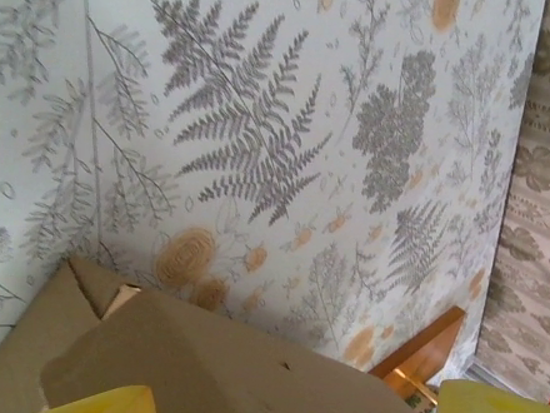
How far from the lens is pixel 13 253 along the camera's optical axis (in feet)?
0.692

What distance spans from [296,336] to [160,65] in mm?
269

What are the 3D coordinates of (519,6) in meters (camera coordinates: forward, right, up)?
(0.397, 0.200, 0.163)

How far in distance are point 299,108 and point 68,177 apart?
13.3 centimetres

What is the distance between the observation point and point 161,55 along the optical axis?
21.4 centimetres

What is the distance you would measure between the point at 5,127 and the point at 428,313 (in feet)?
1.794

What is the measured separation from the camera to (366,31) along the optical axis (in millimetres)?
292

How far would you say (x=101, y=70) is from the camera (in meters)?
0.200

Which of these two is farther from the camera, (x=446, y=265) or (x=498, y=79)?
(x=446, y=265)

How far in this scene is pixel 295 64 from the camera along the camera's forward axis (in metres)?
0.267

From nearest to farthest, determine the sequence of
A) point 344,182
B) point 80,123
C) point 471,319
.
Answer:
point 80,123, point 344,182, point 471,319

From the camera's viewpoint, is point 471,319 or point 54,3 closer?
point 54,3

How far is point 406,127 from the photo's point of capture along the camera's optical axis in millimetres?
370

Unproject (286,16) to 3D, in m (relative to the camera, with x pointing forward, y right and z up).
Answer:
(0.248, 0.006, 0.095)

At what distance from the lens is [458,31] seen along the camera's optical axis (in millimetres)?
355

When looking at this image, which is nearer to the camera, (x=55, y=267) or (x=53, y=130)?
(x=53, y=130)

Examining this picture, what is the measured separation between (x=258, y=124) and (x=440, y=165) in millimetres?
231

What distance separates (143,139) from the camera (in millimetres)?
227

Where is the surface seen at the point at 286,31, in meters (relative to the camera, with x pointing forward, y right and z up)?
(0.252, 0.006, 0.089)

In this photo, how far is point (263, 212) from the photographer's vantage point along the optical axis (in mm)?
306

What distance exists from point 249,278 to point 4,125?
18.5cm

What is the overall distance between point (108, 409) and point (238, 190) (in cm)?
21.2

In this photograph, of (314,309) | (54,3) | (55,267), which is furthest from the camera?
(314,309)
